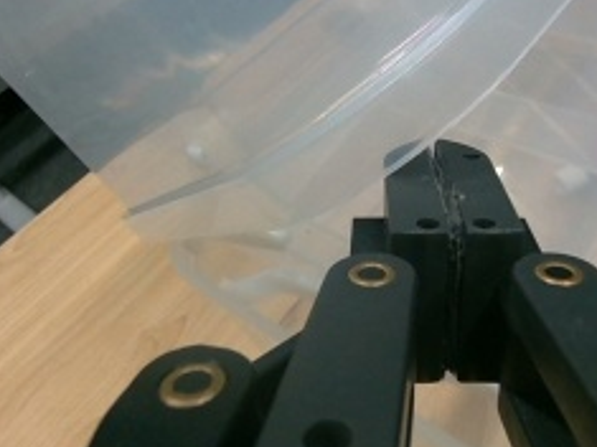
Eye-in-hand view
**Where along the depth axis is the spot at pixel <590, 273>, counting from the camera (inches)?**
3 inches

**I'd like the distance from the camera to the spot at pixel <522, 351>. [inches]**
3 inches

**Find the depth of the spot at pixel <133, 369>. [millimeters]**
331 millimeters

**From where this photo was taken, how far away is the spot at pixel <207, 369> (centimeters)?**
7 centimeters

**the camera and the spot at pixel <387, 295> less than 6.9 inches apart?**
Yes

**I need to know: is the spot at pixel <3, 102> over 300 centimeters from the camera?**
No

